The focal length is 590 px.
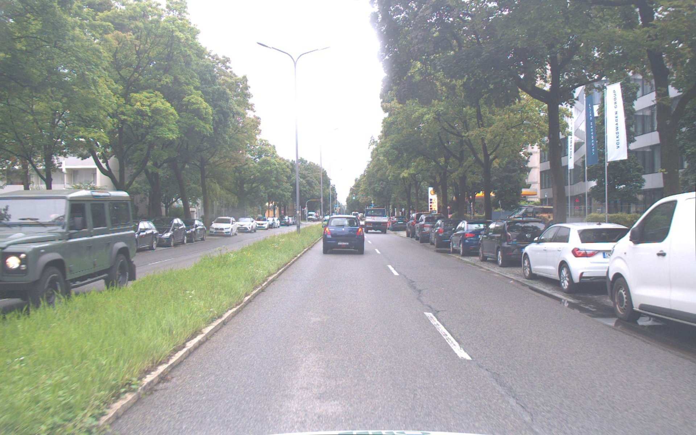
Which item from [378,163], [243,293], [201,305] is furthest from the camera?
[378,163]

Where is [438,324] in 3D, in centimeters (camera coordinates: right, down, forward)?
(123, 152, 847)

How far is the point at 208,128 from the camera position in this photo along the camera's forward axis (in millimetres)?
36743

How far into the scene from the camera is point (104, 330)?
579 centimetres

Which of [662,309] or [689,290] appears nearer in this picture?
[689,290]

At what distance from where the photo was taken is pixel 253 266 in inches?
494

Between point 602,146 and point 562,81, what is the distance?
25536 mm

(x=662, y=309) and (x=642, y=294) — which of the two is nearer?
(x=662, y=309)

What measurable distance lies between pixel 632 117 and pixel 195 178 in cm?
4245

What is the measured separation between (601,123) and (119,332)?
46.9 m

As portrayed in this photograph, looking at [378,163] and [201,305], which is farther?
[378,163]

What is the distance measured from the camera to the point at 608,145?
40528 mm

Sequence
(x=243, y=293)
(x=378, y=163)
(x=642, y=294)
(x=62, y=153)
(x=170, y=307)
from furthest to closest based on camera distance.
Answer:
1. (x=378, y=163)
2. (x=62, y=153)
3. (x=243, y=293)
4. (x=642, y=294)
5. (x=170, y=307)

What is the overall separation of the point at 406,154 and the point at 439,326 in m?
33.5

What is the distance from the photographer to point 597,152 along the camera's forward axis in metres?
46.0

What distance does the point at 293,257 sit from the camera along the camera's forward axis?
19065mm

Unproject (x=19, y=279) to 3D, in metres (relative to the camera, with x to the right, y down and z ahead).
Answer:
(-5.13, 0.95, 8.98)

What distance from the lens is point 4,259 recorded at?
9013mm

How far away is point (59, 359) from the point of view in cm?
466

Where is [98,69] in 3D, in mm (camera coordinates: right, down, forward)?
(-9077, -4897, 20767)

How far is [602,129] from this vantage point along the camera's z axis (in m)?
45.4

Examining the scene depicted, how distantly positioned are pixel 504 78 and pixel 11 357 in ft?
50.3

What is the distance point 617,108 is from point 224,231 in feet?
103
